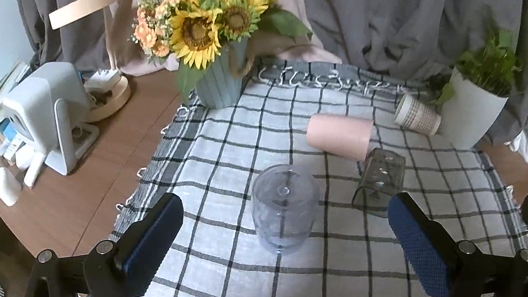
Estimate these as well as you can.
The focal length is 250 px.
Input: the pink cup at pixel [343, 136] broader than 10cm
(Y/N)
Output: N
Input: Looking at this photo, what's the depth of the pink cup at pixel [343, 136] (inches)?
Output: The distance between the lens and the pink cup at pixel [343, 136] is 15.5in.
